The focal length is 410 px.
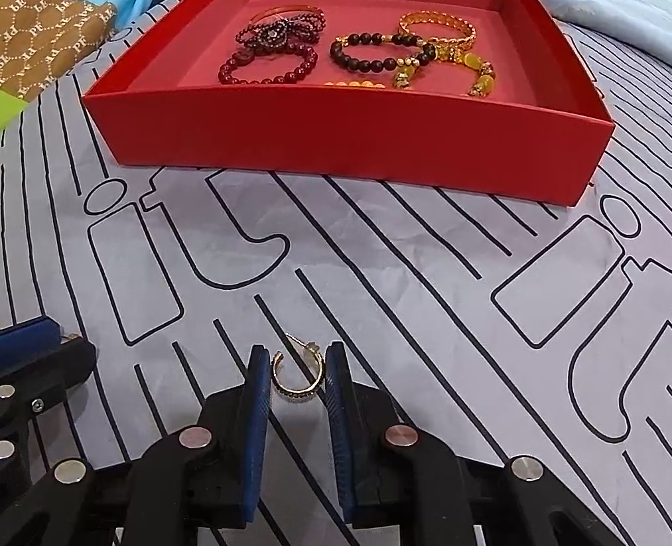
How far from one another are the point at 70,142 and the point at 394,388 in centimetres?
24.5

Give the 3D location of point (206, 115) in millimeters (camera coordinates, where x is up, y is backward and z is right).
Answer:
(68, -162, -55)

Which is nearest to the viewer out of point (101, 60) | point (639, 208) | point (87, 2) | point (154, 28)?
point (639, 208)

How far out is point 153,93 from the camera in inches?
6.04

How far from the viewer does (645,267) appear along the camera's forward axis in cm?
15.3

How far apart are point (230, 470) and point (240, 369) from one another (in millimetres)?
70

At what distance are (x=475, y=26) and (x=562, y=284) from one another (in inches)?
9.14

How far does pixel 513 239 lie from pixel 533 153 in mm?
37

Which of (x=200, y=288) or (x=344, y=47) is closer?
(x=200, y=288)

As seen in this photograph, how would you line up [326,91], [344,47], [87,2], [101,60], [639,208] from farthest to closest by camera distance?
[87,2], [101,60], [344,47], [639,208], [326,91]

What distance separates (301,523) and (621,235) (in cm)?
18.3

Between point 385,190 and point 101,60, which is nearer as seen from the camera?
point 385,190

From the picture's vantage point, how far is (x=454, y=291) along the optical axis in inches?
6.02

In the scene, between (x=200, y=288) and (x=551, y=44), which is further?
(x=551, y=44)

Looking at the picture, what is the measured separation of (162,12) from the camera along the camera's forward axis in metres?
0.327

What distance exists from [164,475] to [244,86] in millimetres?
138

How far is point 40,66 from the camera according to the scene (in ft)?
0.927

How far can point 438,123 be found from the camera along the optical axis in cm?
14.7

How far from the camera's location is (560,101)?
0.181m

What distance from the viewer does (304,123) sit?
0.159 metres

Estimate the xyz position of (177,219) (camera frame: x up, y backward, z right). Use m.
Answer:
(0.024, -0.179, -0.073)

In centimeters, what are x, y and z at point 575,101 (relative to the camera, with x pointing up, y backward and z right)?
(8.1, -16.2, 11.8)

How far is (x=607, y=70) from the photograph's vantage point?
0.791 ft
